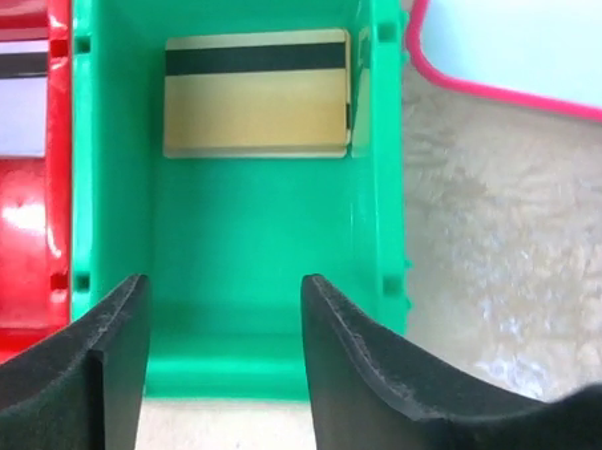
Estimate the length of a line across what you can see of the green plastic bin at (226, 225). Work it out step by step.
Physical size ≈ 11.8 cm
Opposite edges: (73, 170), (400, 167)
Apparent size = √((400 − 73)² + (170 − 167)²) = 327 px
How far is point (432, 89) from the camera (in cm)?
27.4
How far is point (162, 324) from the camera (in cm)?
28.6
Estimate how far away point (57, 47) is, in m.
0.218
